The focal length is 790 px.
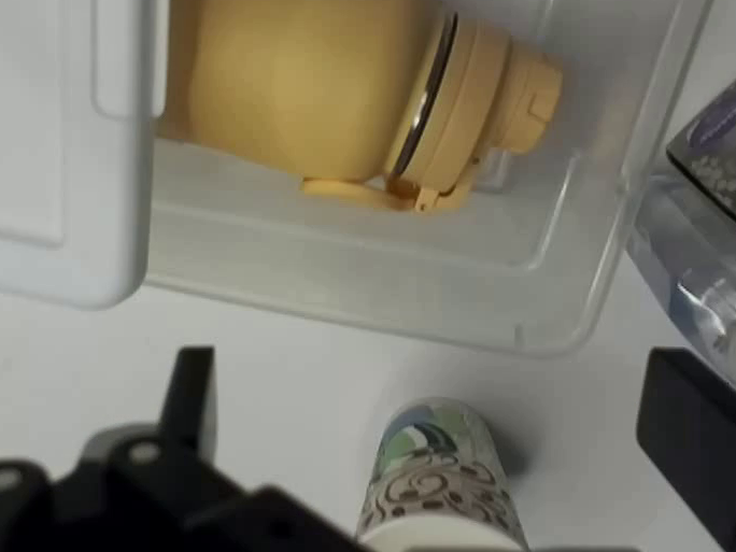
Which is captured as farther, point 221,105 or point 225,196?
point 225,196

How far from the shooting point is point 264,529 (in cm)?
9.1

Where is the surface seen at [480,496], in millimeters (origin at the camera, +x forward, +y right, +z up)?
(325, 45, -89)

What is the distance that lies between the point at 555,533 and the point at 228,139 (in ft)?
0.955

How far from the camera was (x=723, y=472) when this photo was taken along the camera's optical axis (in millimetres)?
139

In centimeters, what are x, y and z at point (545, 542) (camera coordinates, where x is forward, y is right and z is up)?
(45.2, 9.7, -14.9)

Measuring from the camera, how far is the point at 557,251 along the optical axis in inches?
15.02

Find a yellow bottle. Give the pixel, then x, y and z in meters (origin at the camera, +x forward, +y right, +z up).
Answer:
(314, 54), at (0.269, -0.018, 0.075)

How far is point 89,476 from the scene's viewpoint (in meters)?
0.113

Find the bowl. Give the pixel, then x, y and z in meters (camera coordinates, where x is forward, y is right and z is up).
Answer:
(398, 279), at (0.393, 0.014, -0.002)

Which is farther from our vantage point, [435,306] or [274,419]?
[274,419]

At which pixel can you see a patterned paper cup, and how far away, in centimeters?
(439, 480), 33.2 centimeters

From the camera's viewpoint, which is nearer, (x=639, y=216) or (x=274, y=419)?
(x=639, y=216)

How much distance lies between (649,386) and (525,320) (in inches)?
9.09

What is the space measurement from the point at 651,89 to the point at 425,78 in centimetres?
12.0

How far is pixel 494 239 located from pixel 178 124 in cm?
16.2

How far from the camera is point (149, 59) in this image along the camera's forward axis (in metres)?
0.245

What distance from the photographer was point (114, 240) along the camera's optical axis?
10.52 inches

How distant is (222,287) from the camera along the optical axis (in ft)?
1.309

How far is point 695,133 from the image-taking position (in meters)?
0.346
